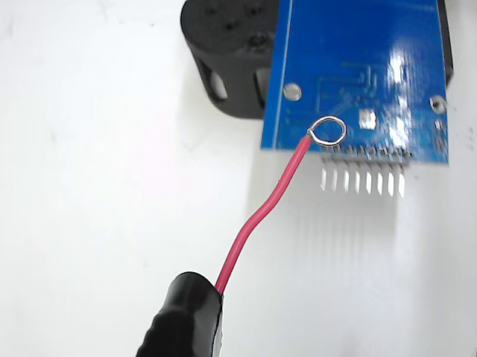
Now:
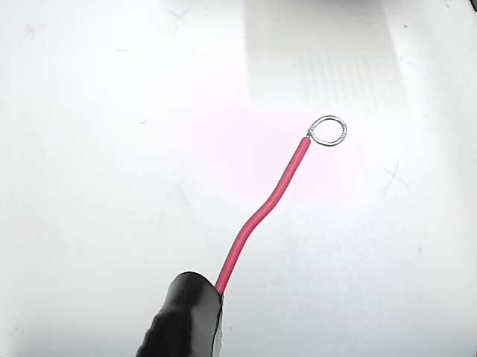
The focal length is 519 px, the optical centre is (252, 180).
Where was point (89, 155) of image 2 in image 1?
[101, 290]
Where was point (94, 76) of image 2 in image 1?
[108, 208]
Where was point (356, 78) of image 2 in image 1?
[354, 243]
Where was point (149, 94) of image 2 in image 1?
[156, 239]
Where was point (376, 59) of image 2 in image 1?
[381, 220]
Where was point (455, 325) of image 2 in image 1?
out of view
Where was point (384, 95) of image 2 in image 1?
[378, 265]
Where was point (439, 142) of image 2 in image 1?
[419, 319]
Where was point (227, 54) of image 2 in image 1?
[233, 202]
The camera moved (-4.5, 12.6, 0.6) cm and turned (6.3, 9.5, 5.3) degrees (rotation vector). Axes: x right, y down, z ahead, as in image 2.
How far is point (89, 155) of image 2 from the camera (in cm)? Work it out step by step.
Same point in image 1: (101, 290)
Lens distortion: too large to triangulate
Estimated depth ≈ 26.8 cm
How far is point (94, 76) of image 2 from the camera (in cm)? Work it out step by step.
Same point in image 1: (108, 208)
Lens distortion: too large to triangulate
Estimated depth ≈ 29.2 cm
